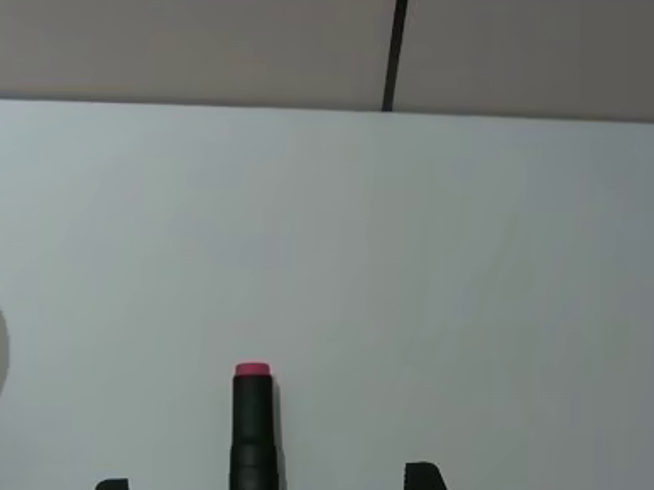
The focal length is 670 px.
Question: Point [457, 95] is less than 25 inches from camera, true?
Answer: yes

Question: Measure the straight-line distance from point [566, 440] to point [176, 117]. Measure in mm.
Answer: About 207 millimeters, straight-line.

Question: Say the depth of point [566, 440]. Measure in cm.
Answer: About 22.1 centimeters.

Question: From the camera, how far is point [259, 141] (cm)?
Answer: Close to 29.4 centimeters.

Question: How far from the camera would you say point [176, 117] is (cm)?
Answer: Maybe 30.2 centimeters.

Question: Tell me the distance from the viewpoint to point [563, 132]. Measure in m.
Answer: About 0.295 meters from the camera.

